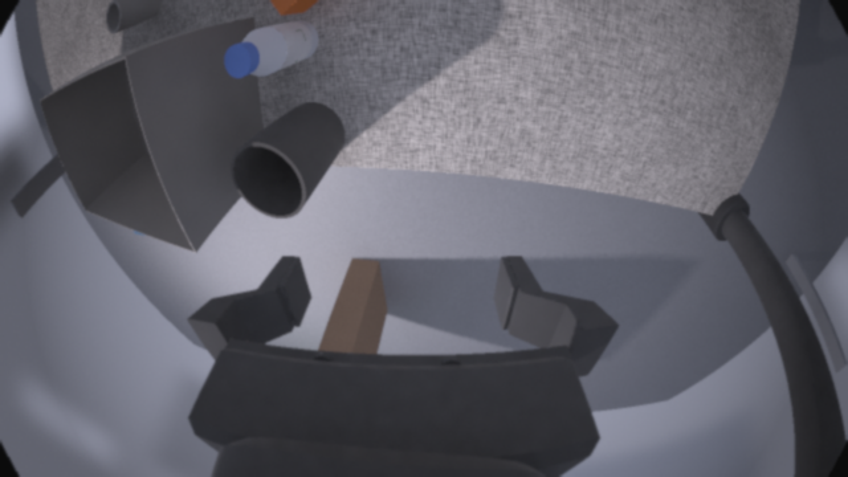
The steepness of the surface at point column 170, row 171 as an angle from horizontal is 90°.
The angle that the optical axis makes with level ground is 46°.
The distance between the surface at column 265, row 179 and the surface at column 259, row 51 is 15.2 cm.
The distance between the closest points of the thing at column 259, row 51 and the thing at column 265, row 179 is 5.2 cm.
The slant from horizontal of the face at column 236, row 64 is 0°.
